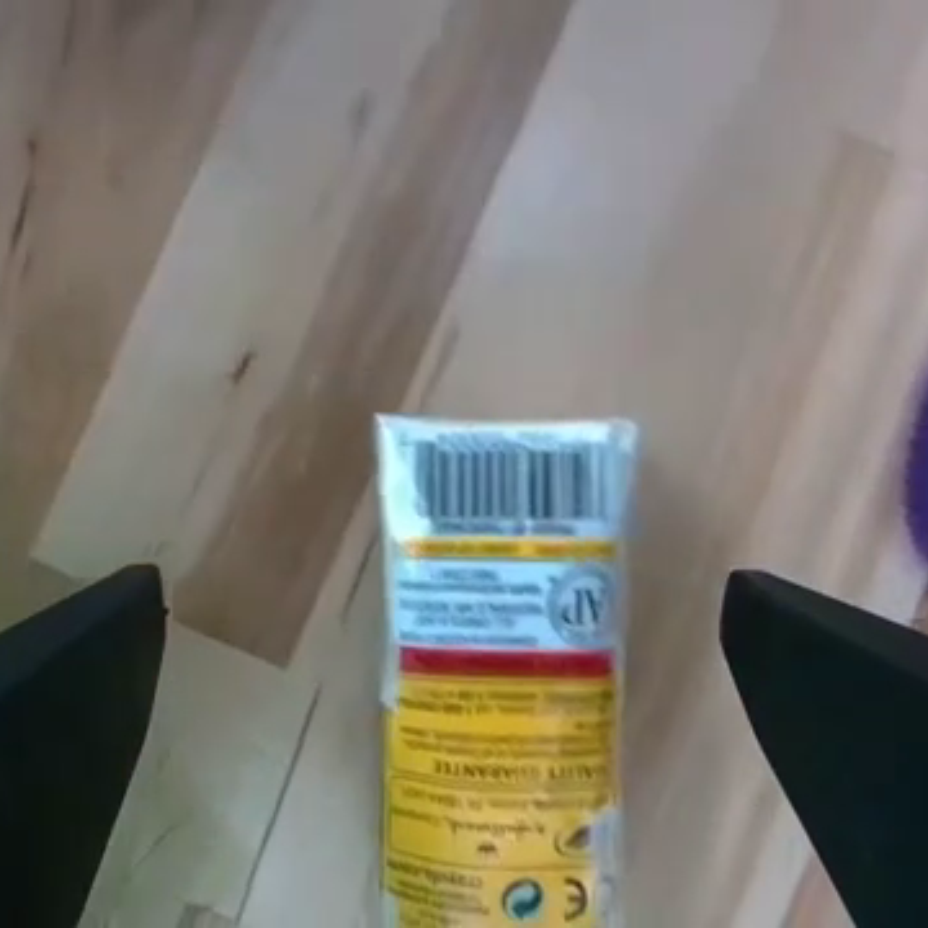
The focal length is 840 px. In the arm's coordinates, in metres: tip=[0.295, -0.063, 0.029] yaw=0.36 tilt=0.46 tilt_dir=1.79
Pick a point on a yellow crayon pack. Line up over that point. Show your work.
Yellow crayon pack: pixel (501, 676)
Spot straight below the gripper: (436, 613)
Error right in the picture ~ 0.009 m
Error up in the picture ~ -0.009 m
Picture right, in the arm's axes = (cos(yaw), sin(yaw)) = (cos(0.36), sin(0.36)) = (0.936, 0.352)
Picture up, in the arm's axes = (-sin(yaw), cos(yaw)) = (-0.352, 0.936)
Move = error right * picture right + error up * picture up = 0.009 * (0.936, 0.352) + (-0.009) * (-0.352, 0.936) = (0.012, -0.005) m
Goal = tip + move = (0.295, -0.063) + (0.012, -0.005) = (0.307, -0.068) m
Length of the move = sqrt(0.012**2 + (-0.005)**2) = 0.013 m
Already lined up (within 0.02 m)? 0.013 < 0.02, so yes
